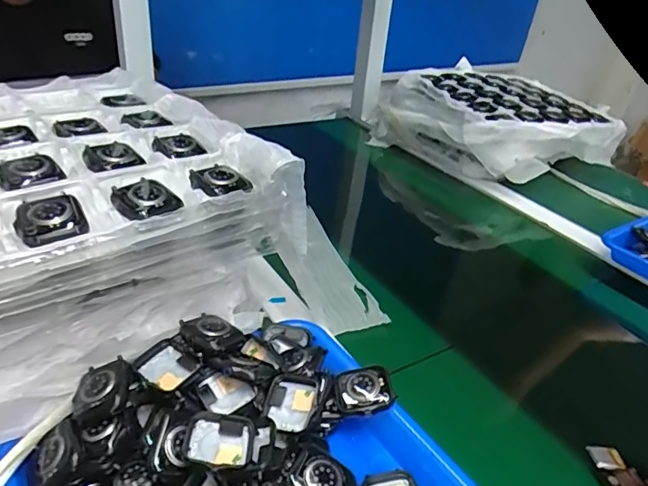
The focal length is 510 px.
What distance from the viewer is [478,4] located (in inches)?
62.78

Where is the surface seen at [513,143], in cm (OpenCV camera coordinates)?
(27.3, -14.3, 73.3)

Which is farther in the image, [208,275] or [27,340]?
[208,275]

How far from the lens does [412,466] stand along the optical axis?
37.6cm

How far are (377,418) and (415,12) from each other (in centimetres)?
129.0

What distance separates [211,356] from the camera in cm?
37.4

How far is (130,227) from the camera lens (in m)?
0.320

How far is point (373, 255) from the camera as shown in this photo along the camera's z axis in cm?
117.1

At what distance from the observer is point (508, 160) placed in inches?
29.28

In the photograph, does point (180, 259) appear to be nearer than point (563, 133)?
Yes

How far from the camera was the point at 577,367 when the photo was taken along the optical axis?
95.5cm

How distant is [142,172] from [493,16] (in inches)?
64.52

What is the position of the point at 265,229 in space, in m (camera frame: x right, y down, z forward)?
(-0.044, -0.010, 0.388)

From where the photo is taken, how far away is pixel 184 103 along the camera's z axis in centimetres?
50.5

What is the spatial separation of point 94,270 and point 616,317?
954 mm

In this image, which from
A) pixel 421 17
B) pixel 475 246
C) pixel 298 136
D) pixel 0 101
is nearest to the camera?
pixel 0 101

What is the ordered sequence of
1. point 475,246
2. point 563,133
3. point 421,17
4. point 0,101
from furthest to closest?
point 421,17
point 475,246
point 563,133
point 0,101

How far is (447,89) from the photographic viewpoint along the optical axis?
83.1cm

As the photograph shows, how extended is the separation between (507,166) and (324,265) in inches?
14.05

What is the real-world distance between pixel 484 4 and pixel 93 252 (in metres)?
1.643

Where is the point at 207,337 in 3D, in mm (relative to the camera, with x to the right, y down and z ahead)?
(-87, 71, 379)

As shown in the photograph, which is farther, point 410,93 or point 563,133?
point 410,93
